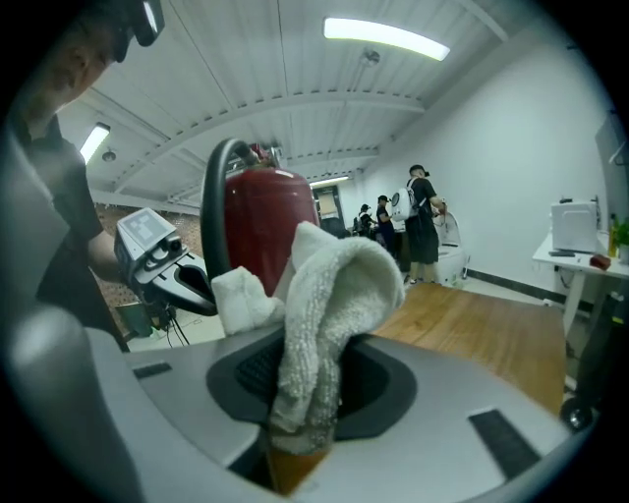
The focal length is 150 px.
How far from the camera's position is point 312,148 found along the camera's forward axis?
9.486 ft

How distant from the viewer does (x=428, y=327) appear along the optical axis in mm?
334

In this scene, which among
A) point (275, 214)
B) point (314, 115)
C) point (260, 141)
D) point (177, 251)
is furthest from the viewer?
point (260, 141)

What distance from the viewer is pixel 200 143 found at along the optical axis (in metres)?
1.832

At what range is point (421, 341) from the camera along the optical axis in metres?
0.296

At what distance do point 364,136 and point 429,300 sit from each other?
3386 millimetres

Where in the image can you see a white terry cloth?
(324, 306)

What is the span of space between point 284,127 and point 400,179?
246.2 cm

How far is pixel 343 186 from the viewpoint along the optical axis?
14.054 feet

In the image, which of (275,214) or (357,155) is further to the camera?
(357,155)

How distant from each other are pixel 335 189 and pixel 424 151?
2717mm

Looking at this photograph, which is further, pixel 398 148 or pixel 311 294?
pixel 398 148

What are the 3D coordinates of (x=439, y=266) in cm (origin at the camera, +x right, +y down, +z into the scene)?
(174.8, 24.1, 167.6)

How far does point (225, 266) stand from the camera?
91 mm

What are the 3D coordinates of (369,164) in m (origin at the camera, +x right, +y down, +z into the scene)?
(1.579, -2.402, 3.718)

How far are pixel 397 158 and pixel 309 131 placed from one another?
1.872 metres

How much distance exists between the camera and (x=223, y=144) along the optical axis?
8.4cm

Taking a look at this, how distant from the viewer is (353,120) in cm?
206.6
